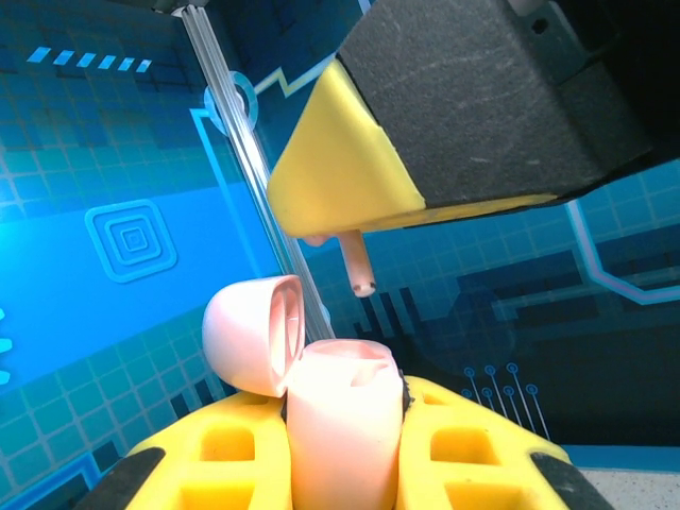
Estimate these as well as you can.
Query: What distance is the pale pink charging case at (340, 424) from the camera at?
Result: 62 millimetres.
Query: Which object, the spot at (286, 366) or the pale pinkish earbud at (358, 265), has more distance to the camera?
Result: The pale pinkish earbud at (358, 265).
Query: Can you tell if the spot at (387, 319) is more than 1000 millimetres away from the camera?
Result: Nope.
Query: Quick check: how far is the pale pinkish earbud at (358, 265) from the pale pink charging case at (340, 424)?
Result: 45 millimetres.
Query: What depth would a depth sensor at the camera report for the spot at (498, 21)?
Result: 75 millimetres.
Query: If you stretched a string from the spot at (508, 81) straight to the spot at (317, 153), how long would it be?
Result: 40 millimetres.
